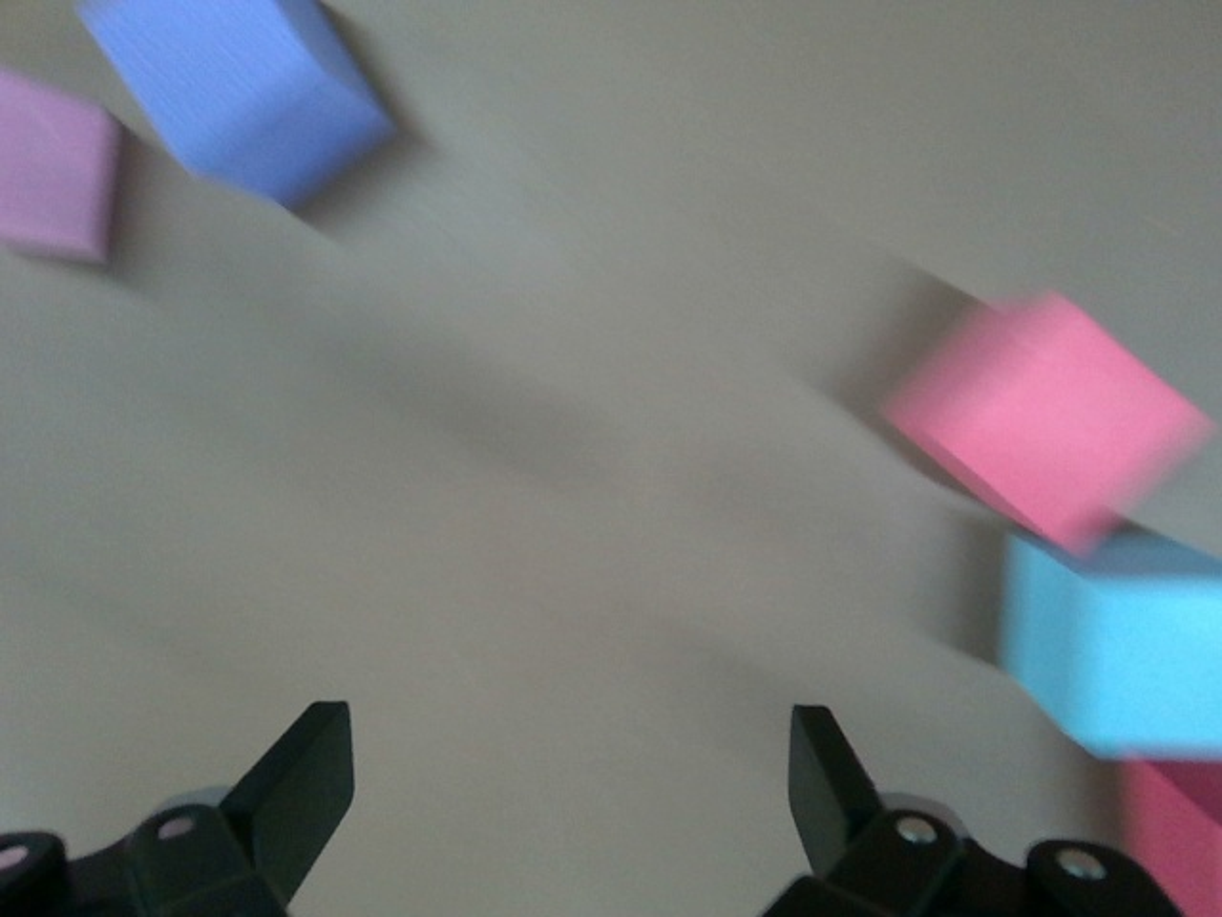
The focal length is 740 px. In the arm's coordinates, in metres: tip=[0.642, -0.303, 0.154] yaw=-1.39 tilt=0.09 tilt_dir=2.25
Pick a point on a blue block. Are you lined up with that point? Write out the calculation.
Blue block: pixel (252, 90)
Spot straight below the gripper: (621, 562)
Error right in the picture ≈ -0.118 m
Error up in the picture ≈ 0.179 m
Picture right, in the arm's axes = (cos(yaw), sin(yaw)) = (cos(-1.39), sin(-1.39)) = (0.180, -0.984)
Picture up, in the arm's axes = (-sin(yaw), cos(yaw)) = (0.984, 0.180)
Move = error right × picture right + error up × picture up = -0.118 × (0.180, -0.984) + 0.179 × (0.984, 0.180) = (0.155, 0.148) m
Goal = tip + move = (0.642, -0.303) + (0.155, 0.148) = (0.797, -0.155) m
Distance to move = √(0.155² + 0.148²) = 0.214 m
Lined up (within 0.02 m)? 0.214 ≥ 0.02, so no
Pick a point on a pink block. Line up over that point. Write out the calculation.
Pink block: pixel (58, 138)
Spot straight below the gripper: (621, 562)
Error right in the picture ≈ -0.231 m
Error up in the picture ≈ 0.183 m
Picture right, in the arm's axes = (cos(yaw), sin(yaw)) = (cos(-1.39), sin(-1.39)) = (0.180, -0.984)
Picture up, in the arm's axes = (-sin(yaw), cos(yaw)) = (0.984, 0.180)
Move = error right × picture right + error up × picture up = -0.231 × (0.180, -0.984) + 0.183 × (0.984, 0.180) = (0.138, 0.260) m
Goal = tip + move = (0.642, -0.303) + (0.138, 0.260) = (0.780, -0.043) m
Distance to move = √(0.138² + 0.260²) = 0.294 m
Lined up already (within 0.02 m)? 0.294 ≥ 0.02, so no
